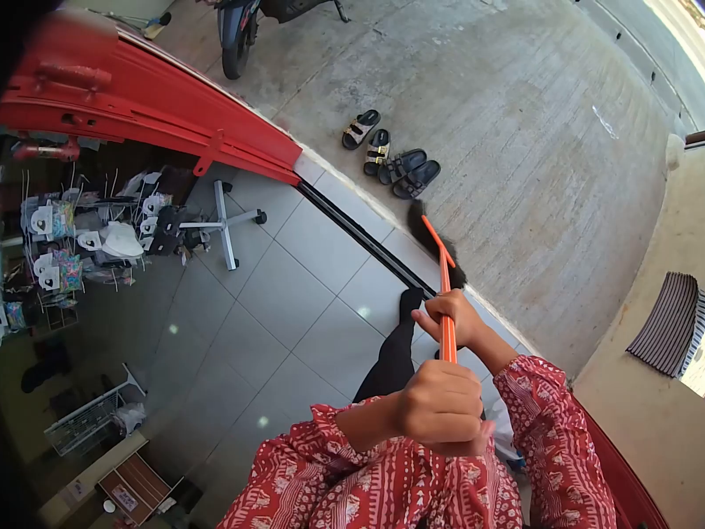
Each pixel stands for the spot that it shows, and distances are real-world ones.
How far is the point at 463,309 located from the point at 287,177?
97.2cm

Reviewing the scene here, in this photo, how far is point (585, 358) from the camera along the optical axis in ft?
3.310

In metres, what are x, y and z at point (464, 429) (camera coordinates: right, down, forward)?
(0.072, 0.110, 0.144)

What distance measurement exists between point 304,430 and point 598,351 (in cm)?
158.0

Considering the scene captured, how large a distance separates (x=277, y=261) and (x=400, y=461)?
1.113m

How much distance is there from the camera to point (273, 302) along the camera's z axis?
1.269m

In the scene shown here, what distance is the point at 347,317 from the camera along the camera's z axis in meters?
1.189

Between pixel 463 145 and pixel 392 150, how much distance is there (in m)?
0.343

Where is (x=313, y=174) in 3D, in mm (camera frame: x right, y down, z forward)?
(-177, -397, 1151)

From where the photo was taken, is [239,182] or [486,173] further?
[239,182]

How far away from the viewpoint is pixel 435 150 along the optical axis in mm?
1144

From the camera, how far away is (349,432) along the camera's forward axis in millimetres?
272

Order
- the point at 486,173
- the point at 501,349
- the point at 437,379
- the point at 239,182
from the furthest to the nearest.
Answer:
the point at 239,182 → the point at 486,173 → the point at 501,349 → the point at 437,379

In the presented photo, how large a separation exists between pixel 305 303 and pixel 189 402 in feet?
4.666

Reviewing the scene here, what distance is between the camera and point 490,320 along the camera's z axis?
104.1 centimetres

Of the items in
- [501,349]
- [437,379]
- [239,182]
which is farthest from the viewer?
[239,182]

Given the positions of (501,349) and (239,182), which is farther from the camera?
(239,182)

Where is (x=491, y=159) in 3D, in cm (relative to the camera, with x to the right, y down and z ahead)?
(64.4, -50.6, 109.0)

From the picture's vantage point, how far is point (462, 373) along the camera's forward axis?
19.1cm

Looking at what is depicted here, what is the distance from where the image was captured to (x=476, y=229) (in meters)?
1.119

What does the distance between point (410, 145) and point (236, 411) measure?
190.2 cm

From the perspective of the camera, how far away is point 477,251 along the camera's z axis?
3.697ft

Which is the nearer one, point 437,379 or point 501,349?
point 437,379
